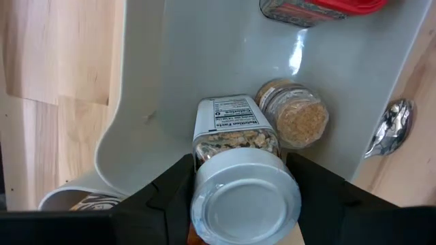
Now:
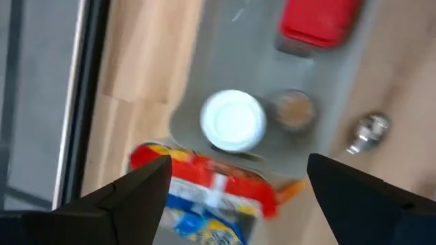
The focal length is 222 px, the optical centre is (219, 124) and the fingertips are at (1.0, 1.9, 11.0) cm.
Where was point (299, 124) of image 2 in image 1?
[308, 141]
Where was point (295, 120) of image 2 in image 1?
[303, 136]
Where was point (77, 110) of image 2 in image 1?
out of view
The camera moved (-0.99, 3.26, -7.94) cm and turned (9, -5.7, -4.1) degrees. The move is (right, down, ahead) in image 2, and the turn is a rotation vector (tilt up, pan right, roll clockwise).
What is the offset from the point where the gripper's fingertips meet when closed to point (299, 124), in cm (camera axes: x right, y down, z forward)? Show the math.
In image 1: (308, 141)
Lens distortion: small
Corrected for the turn = (308, 141) rotated by (-9, 5.7, 4.1) degrees = (335, 186)
Parallax in y = 186 - 124 = 62 px
Pixels from centre = 186 - 124 = 62 px
Depth = (focal length * move down - pixels from centre * move ahead) / parallax = (222 * 3.26 - 62 * (-7.94)) / 62 = (723.72 - (-492.28)) / 62 = 1216 / 62 = 19.6 cm
Right of the camera = (x - centre x) * depth / focal length = (299 - 219) * 19.6 / 222 = 7.1 cm
Down from the camera = (y - centre y) * depth / focal length = (124 - 124) * 19.6 / 222 = 0.0 cm
Offset = (right, down, depth) - fingertips = (7.1, 0.0, 19.6) - (1.0, 1.9, 11.0) = (6.1, -1.9, 8.6) cm
Between the fingers? no
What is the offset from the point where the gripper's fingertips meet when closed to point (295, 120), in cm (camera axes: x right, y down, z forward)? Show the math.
In image 1: (303, 136)
Lens distortion: small
Corrected for the turn = (303, 136) rotated by (-9, 5.7, 4.1) degrees = (329, 180)
Parallax in y = 180 - 120 = 60 px
Pixels from centre = 180 - 124 = 56 px
Depth = (focal length * move down - pixels from centre * move ahead) / parallax = (222 * 3.26 - 56 * (-7.94)) / 60 = (723.72 - (-444.64)) / 60 = 1168.36 / 60 = 19.5 cm
Right of the camera = (x - centre x) * depth / focal length = (295 - 219) * 19.5 / 222 = 6.7 cm
Down from the camera = (y - centre y) * depth / focal length = (120 - 124) * 19.5 / 222 = -0.4 cm
Offset = (right, down, depth) - fingertips = (6.7, -0.4, 19.5) - (1.0, 1.9, 11.0) = (5.7, -2.3, 8.5) cm
Between the fingers? no
